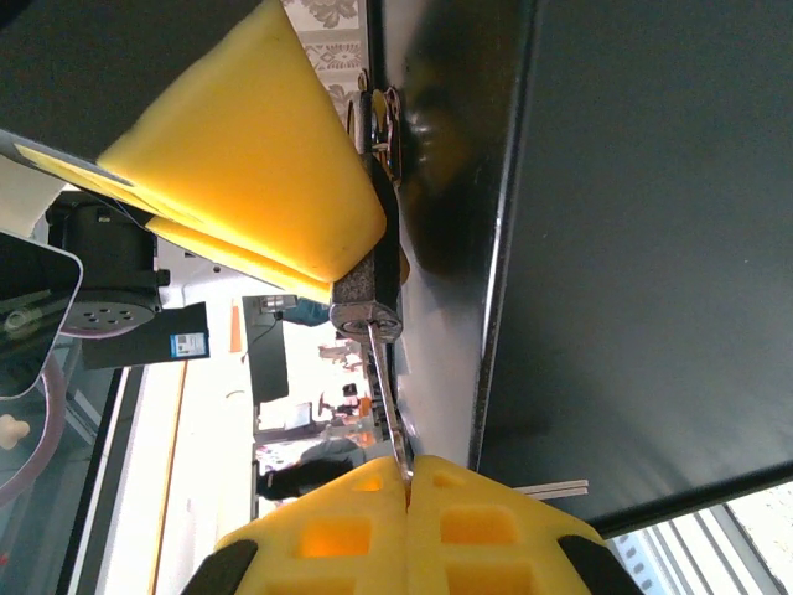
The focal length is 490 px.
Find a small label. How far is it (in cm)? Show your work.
Position in the image: (186, 346)
Edges: (172, 346), (206, 344)
Apparent size = sqrt((206 - 172)^2 + (346 - 344)^2) = 34 px
True size ≈ 6.6 cm
Depth = focal length * true size / apparent size = 490 * 6.6 / 34 = 95.1 cm
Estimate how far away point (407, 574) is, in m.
0.056
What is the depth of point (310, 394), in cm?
362.1
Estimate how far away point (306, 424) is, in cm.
361.9
